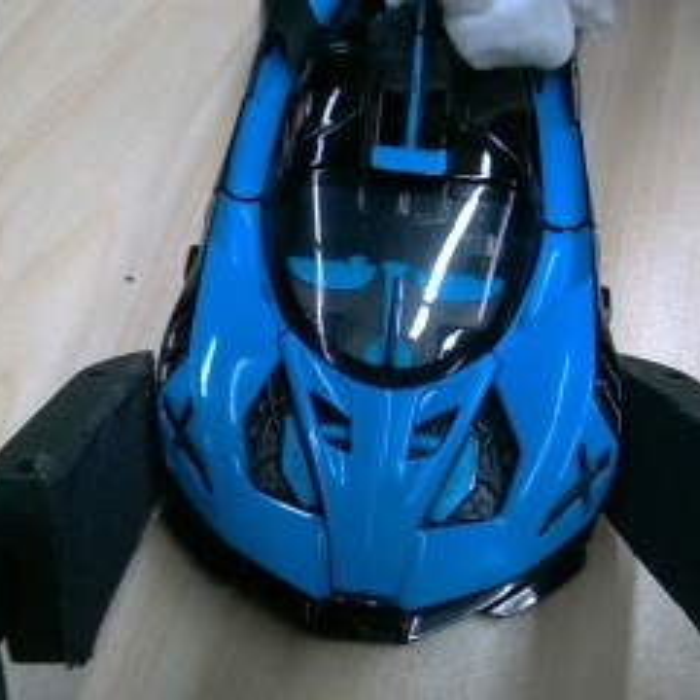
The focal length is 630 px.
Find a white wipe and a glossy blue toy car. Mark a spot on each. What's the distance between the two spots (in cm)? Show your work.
White wipe: at (508, 33), depth ≈ 8.8 cm
Glossy blue toy car: at (389, 386), depth ≈ 7.9 cm
Offset in the image plane ≈ 5.2 cm
Depth offset = 8.8 - 7.9 = 0.9 cm
Total distance = sqrt(offset in the image plane^2 + depth offset^2) = sqrt(5.2^2 + 0.9^2) = 5.3 cm
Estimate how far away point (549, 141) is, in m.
0.092
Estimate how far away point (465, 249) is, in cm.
8.7
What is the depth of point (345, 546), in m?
0.085
